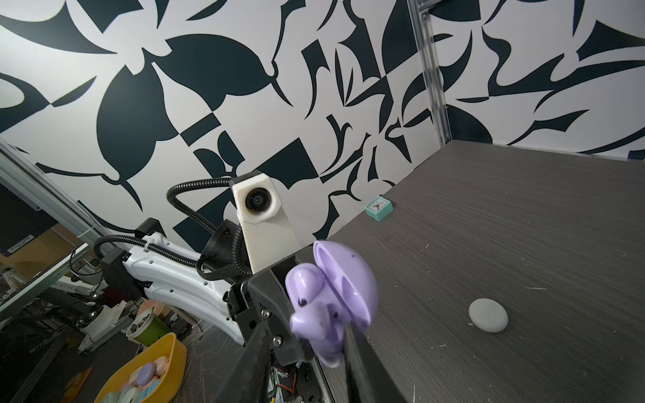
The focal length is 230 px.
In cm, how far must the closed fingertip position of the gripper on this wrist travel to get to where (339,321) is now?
1.9

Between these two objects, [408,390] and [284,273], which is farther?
[408,390]

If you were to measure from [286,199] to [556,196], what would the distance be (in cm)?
62.9

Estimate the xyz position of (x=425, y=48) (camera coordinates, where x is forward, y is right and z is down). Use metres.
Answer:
(0.693, 0.363, -0.449)

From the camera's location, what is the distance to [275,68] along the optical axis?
23.04 inches

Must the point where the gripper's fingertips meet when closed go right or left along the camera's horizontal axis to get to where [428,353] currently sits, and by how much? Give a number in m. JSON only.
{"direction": "right", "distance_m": 0.201}

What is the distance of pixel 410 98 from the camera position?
0.75m

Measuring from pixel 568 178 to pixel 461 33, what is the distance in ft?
1.39

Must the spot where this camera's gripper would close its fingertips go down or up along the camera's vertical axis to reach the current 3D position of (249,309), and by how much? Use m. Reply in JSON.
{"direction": "down", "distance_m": 0.029}

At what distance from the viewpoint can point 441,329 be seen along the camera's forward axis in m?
0.39

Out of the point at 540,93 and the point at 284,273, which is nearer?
the point at 284,273

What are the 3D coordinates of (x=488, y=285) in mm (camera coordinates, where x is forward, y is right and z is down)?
(402, 324, 137)

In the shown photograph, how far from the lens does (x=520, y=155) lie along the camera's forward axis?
0.59 meters

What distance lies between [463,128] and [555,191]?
0.36 m

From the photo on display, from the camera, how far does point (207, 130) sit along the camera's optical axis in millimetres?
574

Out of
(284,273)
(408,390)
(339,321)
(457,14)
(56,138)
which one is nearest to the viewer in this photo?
(339,321)

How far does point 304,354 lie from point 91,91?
65.3 centimetres

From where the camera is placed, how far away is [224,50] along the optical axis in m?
0.53

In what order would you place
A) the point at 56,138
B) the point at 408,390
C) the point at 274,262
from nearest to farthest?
the point at 274,262, the point at 408,390, the point at 56,138

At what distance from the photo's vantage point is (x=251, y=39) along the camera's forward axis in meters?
0.55

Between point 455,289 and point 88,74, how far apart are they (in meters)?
0.84

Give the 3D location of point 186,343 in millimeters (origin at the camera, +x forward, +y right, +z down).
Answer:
(681, -365, 393)

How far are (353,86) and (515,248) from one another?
21.32 inches

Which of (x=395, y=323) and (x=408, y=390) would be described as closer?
(x=408, y=390)

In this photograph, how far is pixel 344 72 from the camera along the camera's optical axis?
0.65 meters

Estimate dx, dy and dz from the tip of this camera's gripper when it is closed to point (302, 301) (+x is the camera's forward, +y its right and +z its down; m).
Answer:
(0.017, -0.002, -0.006)

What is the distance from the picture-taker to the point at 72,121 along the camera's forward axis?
48.3cm
